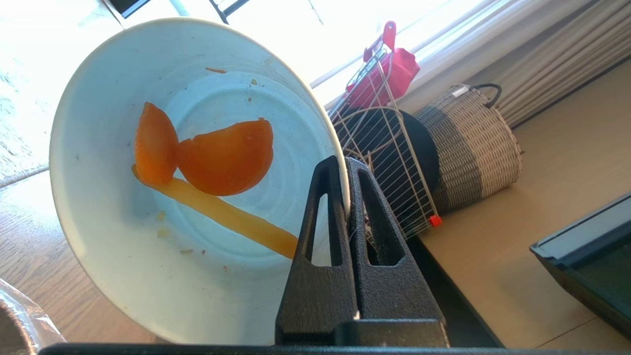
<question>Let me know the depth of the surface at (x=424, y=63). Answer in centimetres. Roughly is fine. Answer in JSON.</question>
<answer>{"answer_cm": 107}</answer>
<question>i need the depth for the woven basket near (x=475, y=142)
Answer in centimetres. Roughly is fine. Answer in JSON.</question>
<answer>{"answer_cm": 98}</answer>
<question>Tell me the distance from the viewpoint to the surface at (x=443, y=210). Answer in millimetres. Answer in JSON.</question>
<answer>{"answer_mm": 1051}</answer>
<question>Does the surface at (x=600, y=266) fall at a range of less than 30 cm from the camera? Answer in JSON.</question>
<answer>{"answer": false}</answer>
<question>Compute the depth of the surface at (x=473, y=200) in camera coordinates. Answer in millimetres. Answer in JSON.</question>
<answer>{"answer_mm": 1044}</answer>
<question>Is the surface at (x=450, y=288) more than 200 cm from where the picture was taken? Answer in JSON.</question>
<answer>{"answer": false}</answer>
